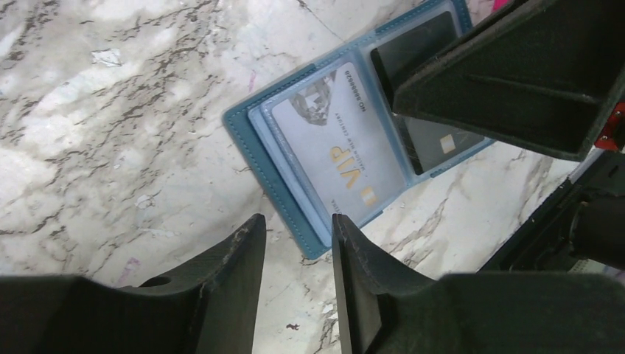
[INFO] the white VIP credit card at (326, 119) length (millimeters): 92
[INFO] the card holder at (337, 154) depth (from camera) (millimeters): 192
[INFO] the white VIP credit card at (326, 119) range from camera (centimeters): 19
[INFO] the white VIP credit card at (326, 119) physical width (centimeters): 6
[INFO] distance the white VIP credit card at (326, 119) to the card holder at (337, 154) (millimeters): 22
